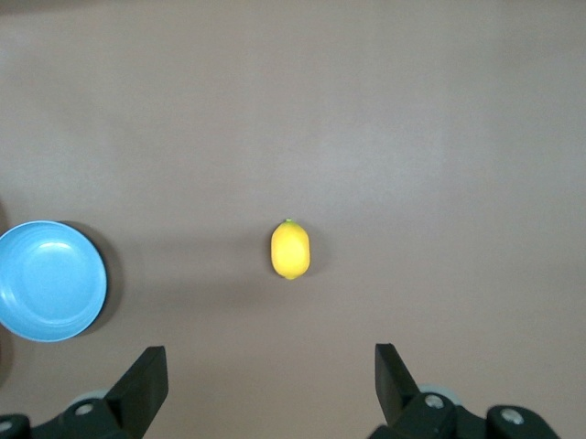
To put the lemon where the blue plate seen at x=53, y=283 is, should it go right or left in the photo?
1. left
2. right
1
Would you say the lemon is wider than 0.07 m?
1. Yes
2. No
2
